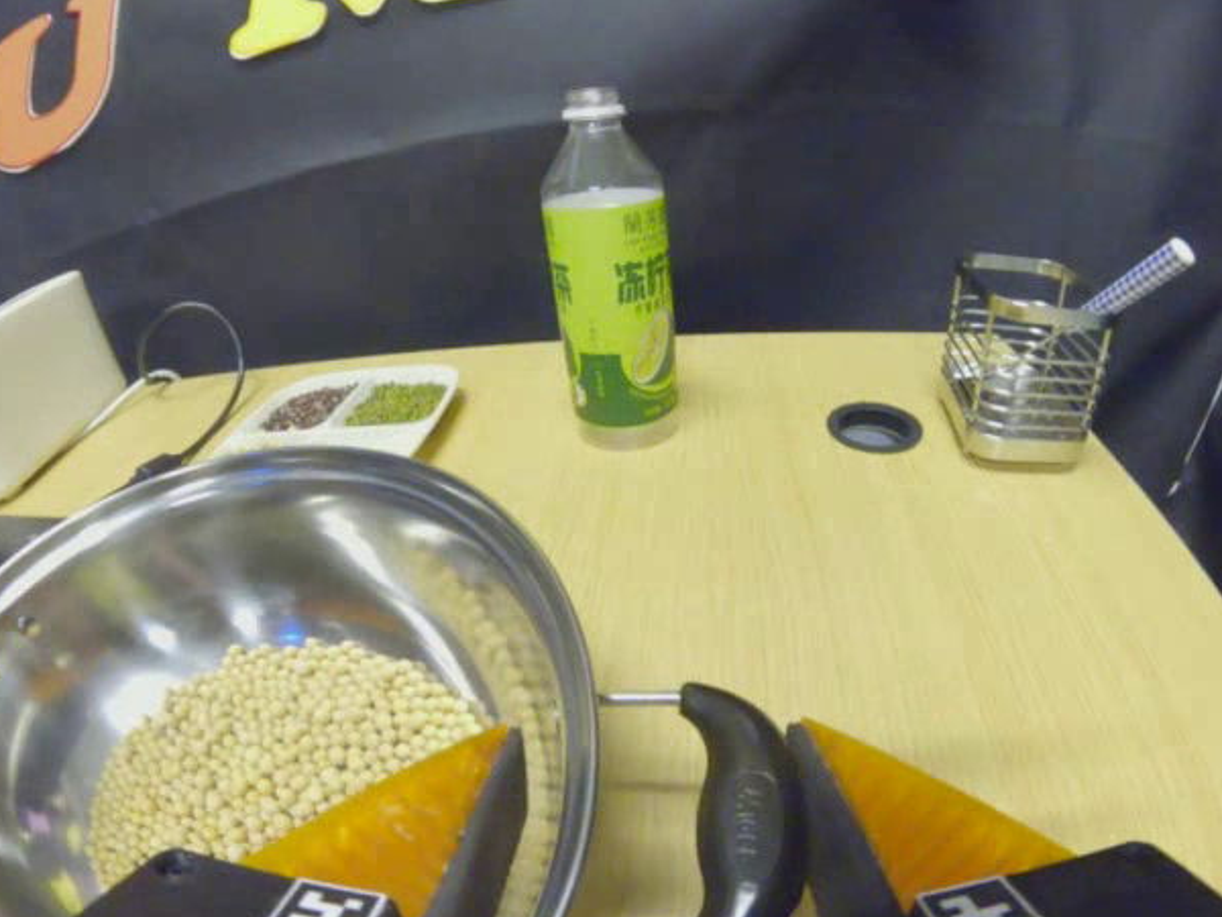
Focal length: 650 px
Operator: Measure the width of the green bottle from the image. Use m. Return JSON.
Robot: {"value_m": 0.059}
Operator: Estimate how far the pot at <298, 543> lies from the green bottle at <605, 186> in the physical scene. Use m. Return JSON.
Robot: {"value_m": 0.228}
